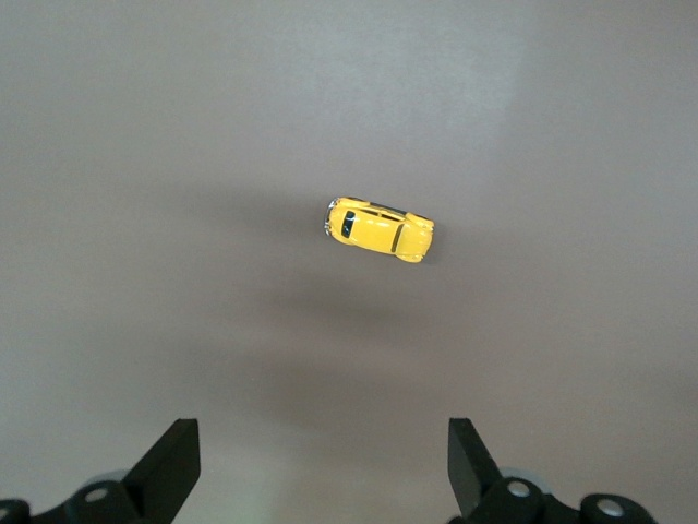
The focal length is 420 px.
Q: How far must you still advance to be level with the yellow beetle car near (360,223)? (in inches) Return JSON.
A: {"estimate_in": 9.9}
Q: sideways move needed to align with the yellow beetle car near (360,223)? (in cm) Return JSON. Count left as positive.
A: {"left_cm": -1.8}
